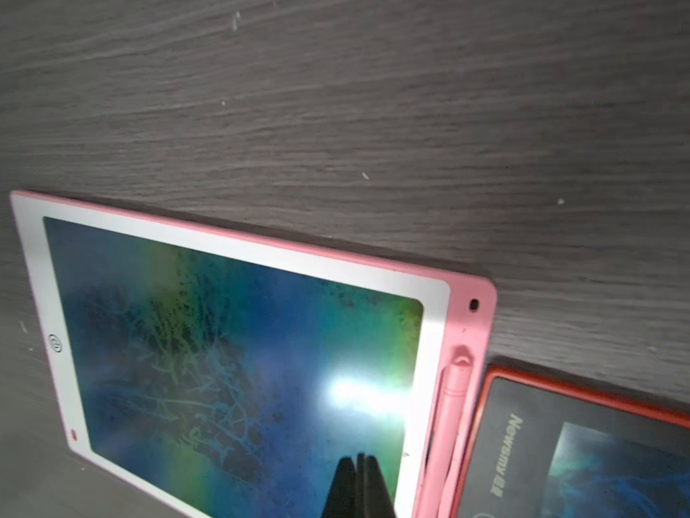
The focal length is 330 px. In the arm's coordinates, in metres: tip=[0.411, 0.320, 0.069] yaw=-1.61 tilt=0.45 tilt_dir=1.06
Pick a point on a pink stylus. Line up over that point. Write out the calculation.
Pink stylus: pixel (455, 377)
Going straight down, the gripper lands at: (415, 384)
Gap right in the picture ≈ 0.016 m
Gap up in the picture ≈ 0.007 m
Picture right, in the arm's axes = (cos(yaw), sin(yaw)) = (cos(-1.61), sin(-1.61)) = (-0.039, -0.999)
Picture up, in the arm's axes = (-sin(yaw), cos(yaw)) = (0.999, -0.039)
Move = gap right × picture right + gap up × picture up = 0.016 × (-0.039, -0.999) + 0.007 × (0.999, -0.039) = (0.006, -0.016) m
Goal = tip + move = (0.411, 0.320) + (0.006, -0.016) = (0.417, 0.304) m
Length of the move = √(0.006² + (-0.016)²) = 0.017 m
Lined up to begin with (within 0.02 m)? 0.017 < 0.02, so yes
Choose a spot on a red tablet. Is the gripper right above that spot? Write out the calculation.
Red tablet: pixel (603, 484)
Going straight down, the gripper lands at: (415, 384)
Gap right in the picture ≈ 0.070 m
Gap up in the picture ≈ -0.022 m
Picture right, in the arm's axes = (cos(yaw), sin(yaw)) = (cos(-1.61), sin(-1.61)) = (-0.039, -0.999)
Picture up, in the arm's axes = (-sin(yaw), cos(yaw)) = (0.999, -0.039)
Move = gap right × picture right + gap up × picture up = 0.070 × (-0.039, -0.999) + (-0.022) × (0.999, -0.039) = (-0.025, -0.069) m
Goal = tip + move = (0.411, 0.320) + (-0.025, -0.069) = (0.386, 0.251) m
Length of the move = √((-0.025)² + (-0.069)²) = 0.073 m
Lined up (within 0.02 m)? 0.073 ≥ 0.02, so no
